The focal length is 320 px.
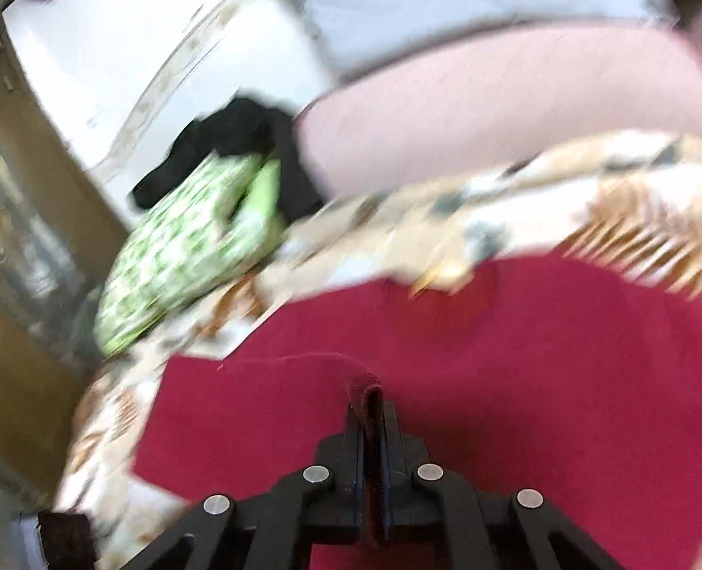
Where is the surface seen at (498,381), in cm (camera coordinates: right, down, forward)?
(8.8, 5.6, 17.1)

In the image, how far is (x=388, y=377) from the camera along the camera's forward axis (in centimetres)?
21.5

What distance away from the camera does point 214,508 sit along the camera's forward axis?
0.059 meters

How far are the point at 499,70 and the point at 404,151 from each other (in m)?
0.173

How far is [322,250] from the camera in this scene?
377 mm

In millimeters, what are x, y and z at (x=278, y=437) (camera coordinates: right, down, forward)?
(-46, 94, 181)

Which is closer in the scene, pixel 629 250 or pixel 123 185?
pixel 629 250

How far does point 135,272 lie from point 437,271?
492 mm

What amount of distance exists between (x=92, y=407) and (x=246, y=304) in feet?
1.657

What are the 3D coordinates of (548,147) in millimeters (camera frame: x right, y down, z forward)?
(224, -168, 299)

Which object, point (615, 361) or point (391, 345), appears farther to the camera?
point (391, 345)

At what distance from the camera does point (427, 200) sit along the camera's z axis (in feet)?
1.213

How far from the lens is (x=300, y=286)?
366 mm

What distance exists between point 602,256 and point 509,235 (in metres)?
0.086

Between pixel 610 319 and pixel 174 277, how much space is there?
1.726 ft

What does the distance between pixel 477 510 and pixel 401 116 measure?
43.0cm

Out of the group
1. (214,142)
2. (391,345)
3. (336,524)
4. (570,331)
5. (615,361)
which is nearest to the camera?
(336,524)

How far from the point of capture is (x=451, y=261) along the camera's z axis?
0.277 meters

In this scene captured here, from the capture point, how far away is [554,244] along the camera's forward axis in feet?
0.756

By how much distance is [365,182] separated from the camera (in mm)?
428

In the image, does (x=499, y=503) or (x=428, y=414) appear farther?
(x=428, y=414)

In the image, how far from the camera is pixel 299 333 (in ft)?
0.979

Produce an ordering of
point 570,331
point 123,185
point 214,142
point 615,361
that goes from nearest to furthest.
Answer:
point 615,361, point 570,331, point 214,142, point 123,185
